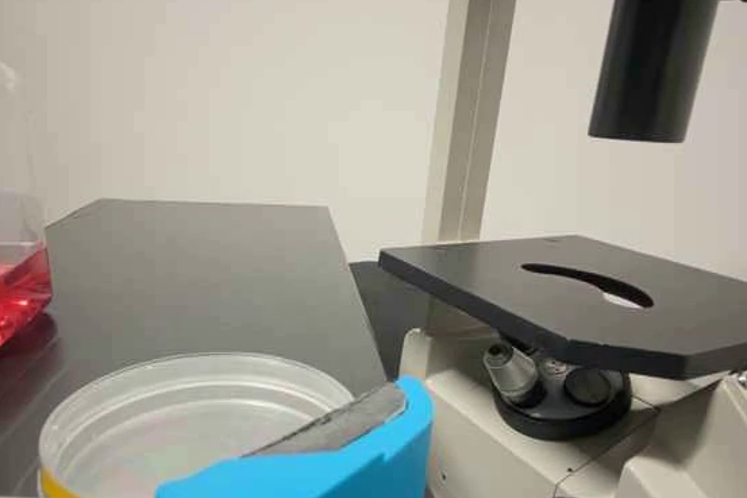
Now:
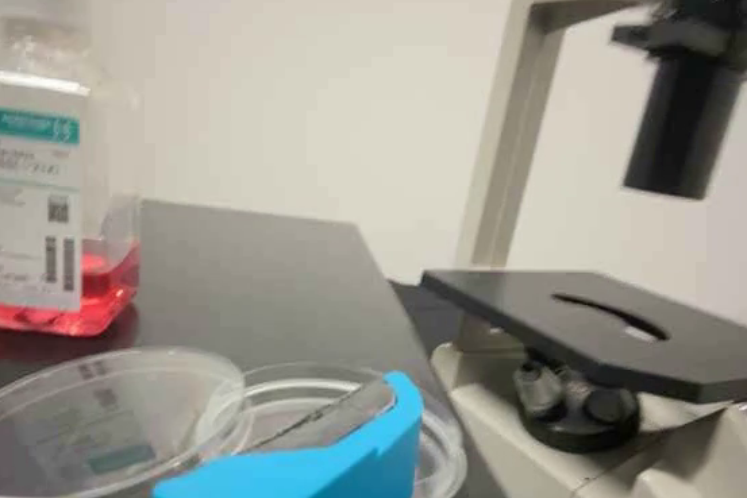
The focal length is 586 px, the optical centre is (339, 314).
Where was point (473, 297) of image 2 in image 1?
[435, 276]
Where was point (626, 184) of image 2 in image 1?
[592, 133]
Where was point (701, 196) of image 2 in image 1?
[679, 137]
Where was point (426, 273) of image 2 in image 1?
[383, 253]
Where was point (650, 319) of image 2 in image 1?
[631, 283]
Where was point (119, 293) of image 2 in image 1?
[21, 304]
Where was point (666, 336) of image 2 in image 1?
[649, 302]
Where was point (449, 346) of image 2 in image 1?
[419, 331]
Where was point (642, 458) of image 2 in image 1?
[629, 443]
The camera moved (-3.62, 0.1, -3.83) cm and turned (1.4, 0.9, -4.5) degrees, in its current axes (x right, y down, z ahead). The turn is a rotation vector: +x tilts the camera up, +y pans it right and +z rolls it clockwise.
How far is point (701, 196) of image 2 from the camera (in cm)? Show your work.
Match in image 1: (679, 137)
Lens distortion: small
With the camera's turn undone = (679, 137) rotated by (-1.4, -0.9, 4.5) degrees = (677, 180)
Shift in x = 677 - 701 = -24 px
Pixels from centre = 677 - 339 = 338 px
Depth = (focal length * move right - pixels from centre * move ahead) / shift = (586 * (-3.62) - 338 * (-3.83)) / (-24) = (-2121.32 - (-1294.54)) / (-24) = -826.78 / (-24) = 34.4 cm
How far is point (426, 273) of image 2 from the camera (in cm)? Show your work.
Match in image 1: (383, 253)
Lens distortion: small
With the camera's turn undone = (383, 253) rotated by (-1.4, -0.9, 4.5) degrees = (378, 271)
Shift in x = 378 - 426 = -48 px
Pixels from centre = 378 - 339 = 39 px
Depth = (focal length * move right - pixels from centre * move ahead) / shift = (586 * (-3.62) - 39 * (-3.83)) / (-48) = (-2121.32 - (-149.37)) / (-48) = -1971.95 / (-48) = 41.1 cm
